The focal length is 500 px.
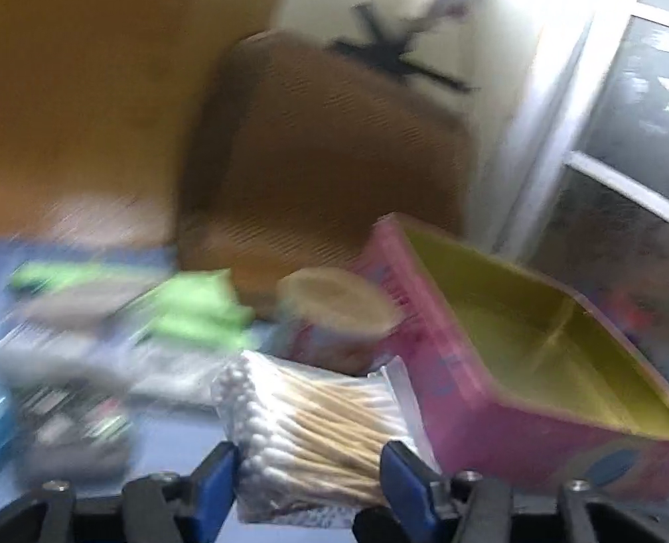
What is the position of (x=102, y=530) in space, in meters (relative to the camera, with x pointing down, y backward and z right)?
(0.051, -0.081, -0.047)

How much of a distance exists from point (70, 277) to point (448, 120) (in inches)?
19.06

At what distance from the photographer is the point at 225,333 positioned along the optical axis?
0.350 m

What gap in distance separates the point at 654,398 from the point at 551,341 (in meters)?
0.186

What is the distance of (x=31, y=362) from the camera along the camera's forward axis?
20.5 cm

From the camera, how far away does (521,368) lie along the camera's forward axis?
1.678 ft

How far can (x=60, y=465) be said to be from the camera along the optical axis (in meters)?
0.187

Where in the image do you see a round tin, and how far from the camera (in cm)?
(341, 315), 33.8 cm

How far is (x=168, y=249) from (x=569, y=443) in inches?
15.50

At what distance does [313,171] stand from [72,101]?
0.263 metres

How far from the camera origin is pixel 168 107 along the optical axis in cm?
46.2

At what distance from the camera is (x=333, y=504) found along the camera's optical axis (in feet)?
0.424

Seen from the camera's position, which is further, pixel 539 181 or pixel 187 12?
pixel 539 181

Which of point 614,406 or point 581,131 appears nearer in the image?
point 614,406

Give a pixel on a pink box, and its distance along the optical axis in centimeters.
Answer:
(527, 361), 54.0 centimeters

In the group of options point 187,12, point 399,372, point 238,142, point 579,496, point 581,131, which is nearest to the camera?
point 579,496

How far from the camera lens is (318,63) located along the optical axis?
19.70 inches

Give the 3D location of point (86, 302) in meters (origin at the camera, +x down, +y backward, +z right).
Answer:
(0.016, -0.278, -0.153)

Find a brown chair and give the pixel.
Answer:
(328, 162)

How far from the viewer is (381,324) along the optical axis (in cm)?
34.7
